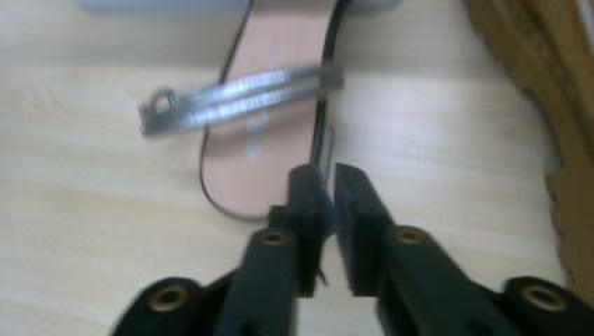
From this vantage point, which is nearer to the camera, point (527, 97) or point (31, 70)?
point (527, 97)

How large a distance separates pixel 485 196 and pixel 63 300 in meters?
0.267

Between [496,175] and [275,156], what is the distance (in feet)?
0.377

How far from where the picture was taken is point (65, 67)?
221 millimetres

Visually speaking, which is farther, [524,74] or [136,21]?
[136,21]

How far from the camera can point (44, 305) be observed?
204 millimetres

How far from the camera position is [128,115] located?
8.10 inches

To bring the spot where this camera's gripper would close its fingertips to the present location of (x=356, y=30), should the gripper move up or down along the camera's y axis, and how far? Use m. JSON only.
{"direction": "up", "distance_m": 0.088}

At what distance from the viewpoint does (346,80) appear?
0.178m

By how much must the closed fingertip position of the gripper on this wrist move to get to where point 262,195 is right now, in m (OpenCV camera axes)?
(-0.025, 0.007, 0.035)

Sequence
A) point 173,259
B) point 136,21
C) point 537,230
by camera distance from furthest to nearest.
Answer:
point 136,21 → point 173,259 → point 537,230

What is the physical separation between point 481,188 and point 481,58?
7.1 cm

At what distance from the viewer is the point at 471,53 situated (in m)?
0.165

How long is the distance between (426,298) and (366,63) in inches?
5.93

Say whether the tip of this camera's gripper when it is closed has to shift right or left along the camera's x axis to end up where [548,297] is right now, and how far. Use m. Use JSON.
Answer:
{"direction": "right", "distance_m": 0.037}

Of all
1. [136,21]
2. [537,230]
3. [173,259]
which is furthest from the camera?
[136,21]

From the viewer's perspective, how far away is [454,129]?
16.3 cm

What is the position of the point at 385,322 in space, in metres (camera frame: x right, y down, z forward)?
(0.020, 0.035, 0.069)

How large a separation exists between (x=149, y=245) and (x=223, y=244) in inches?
2.00

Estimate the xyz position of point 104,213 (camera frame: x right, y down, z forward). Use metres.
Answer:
(-0.128, 0.031, 0.202)

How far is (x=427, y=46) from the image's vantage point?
0.170 m

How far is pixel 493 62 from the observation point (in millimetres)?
162

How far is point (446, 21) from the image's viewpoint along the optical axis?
0.170 m

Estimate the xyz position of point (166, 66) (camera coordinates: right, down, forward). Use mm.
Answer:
(-88, -68, 204)

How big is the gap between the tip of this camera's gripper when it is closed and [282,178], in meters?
0.034

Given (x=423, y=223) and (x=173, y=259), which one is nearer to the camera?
(x=423, y=223)

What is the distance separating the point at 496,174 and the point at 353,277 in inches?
4.81
